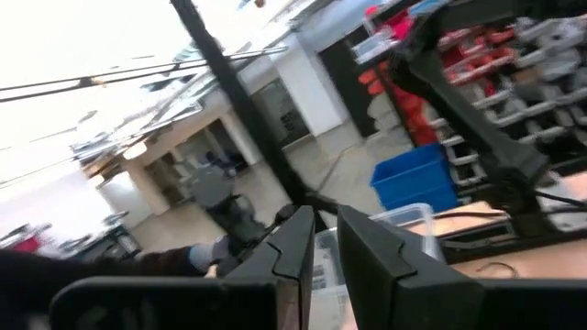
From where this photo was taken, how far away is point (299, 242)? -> Approximately 7.4 cm.
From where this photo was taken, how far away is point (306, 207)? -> Approximately 10.3 cm.
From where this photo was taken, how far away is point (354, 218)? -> Approximately 9.1 cm.
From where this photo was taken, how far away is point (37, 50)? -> Approximately 291.8 cm.
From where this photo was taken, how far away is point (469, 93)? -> Approximately 195.9 cm.
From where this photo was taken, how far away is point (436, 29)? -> Approximately 43.7 cm.
